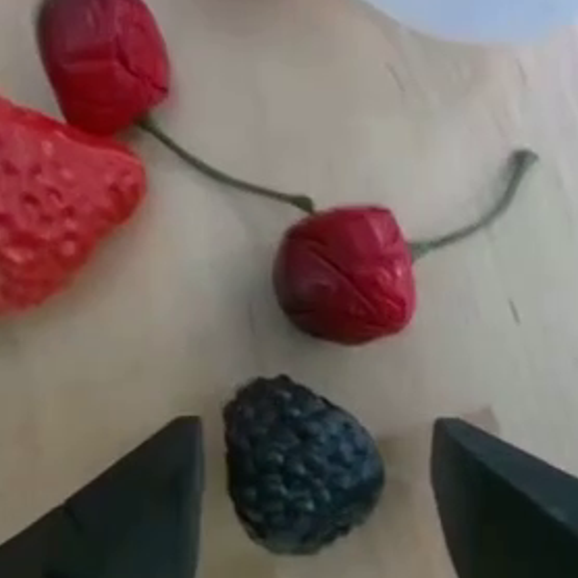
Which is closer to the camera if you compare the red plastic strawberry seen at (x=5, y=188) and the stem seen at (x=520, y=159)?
the red plastic strawberry
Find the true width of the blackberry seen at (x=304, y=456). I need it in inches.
0.9 in
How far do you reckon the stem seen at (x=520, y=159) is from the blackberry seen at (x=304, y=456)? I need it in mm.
66 mm
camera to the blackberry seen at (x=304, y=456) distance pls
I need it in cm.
10.1 cm
